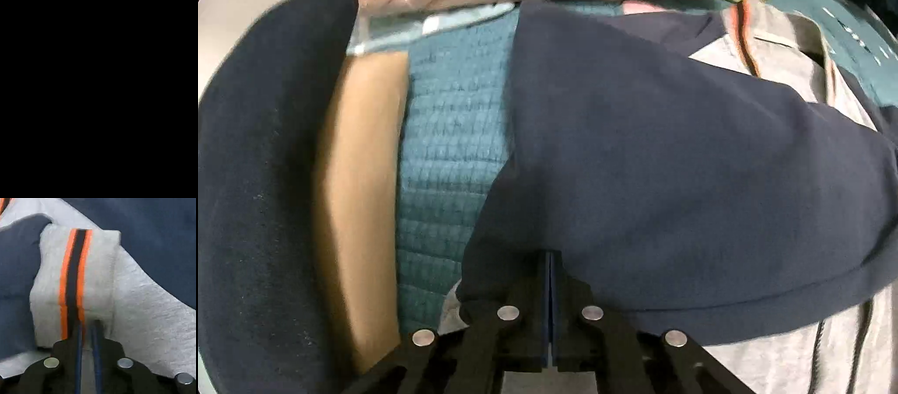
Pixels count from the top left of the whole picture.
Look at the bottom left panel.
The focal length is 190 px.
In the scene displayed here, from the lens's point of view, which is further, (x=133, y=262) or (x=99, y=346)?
(x=133, y=262)

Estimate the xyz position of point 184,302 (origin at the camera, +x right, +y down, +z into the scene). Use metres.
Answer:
(0.050, 0.004, 0.102)

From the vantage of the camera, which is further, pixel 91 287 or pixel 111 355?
pixel 91 287

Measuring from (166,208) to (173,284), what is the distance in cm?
6.1

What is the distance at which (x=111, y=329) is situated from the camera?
109 millimetres

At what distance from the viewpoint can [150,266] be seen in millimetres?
117

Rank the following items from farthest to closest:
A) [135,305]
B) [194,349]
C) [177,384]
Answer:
[135,305] > [194,349] > [177,384]

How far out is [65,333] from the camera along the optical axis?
0.113 meters

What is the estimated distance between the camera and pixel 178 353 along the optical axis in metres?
0.092

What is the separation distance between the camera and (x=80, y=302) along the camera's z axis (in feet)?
0.360

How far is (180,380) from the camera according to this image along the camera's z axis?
67 mm

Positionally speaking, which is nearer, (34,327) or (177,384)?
(177,384)

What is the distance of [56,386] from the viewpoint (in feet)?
0.223

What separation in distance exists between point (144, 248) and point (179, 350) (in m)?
0.069

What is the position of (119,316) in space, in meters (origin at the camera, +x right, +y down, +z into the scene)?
(0.013, 0.012, 0.109)

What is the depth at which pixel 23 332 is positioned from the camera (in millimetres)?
122

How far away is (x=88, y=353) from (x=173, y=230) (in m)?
0.097

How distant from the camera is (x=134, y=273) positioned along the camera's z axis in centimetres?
11.5

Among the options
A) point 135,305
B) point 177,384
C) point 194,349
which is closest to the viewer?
point 177,384

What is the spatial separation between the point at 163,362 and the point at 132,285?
0.048 m

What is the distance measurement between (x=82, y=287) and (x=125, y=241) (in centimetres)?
4.8

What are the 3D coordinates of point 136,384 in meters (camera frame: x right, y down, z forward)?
(0.015, 0.033, 0.066)

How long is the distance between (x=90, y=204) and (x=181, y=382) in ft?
0.483
